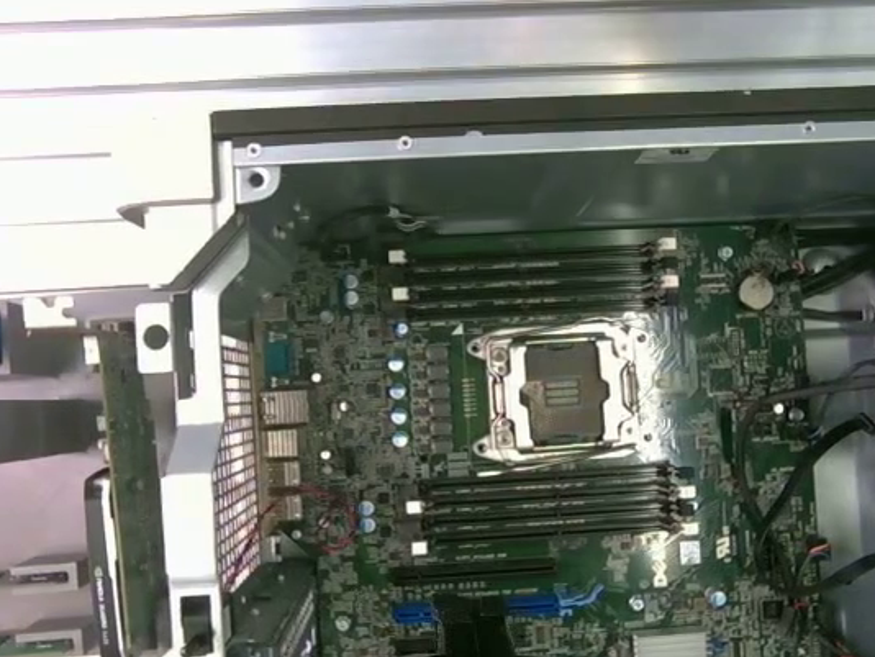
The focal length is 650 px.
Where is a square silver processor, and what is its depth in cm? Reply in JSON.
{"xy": [562, 382], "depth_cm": 36.1}
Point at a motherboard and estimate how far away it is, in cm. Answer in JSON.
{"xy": [497, 413], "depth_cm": 35.9}
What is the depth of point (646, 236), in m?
0.362
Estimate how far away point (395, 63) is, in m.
0.384
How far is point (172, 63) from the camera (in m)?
0.381
